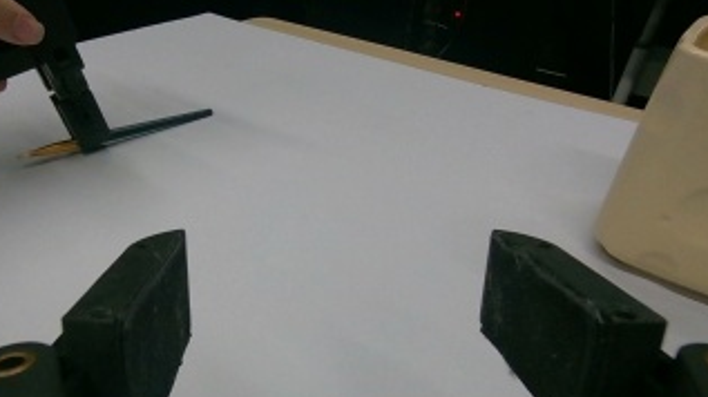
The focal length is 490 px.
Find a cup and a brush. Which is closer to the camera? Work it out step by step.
Cup: pixel (689, 155), depth ≈ 20.5 cm
Brush: pixel (148, 126), depth ≈ 37.4 cm
Depths: 20.5 < 37.4
Answer: cup
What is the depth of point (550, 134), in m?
0.379
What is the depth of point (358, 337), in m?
0.218
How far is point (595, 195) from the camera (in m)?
0.311
